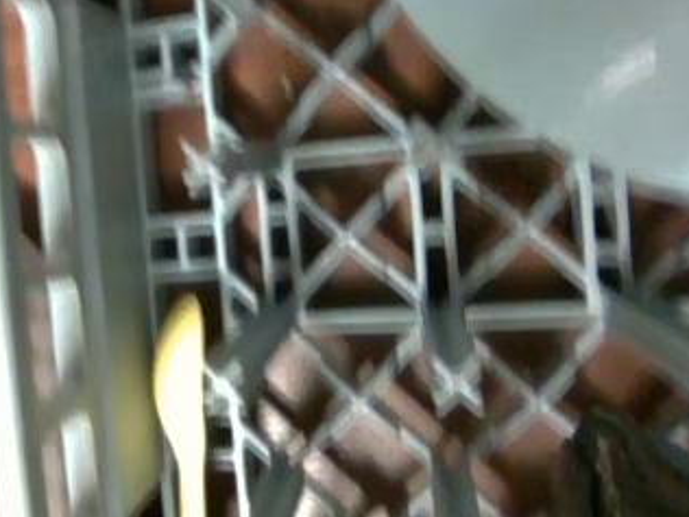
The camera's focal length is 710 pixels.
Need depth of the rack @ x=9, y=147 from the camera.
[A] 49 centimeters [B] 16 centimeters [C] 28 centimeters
[B]
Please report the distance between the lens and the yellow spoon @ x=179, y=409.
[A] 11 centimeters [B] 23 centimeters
[B]
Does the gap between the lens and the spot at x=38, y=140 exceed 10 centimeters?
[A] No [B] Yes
[B]
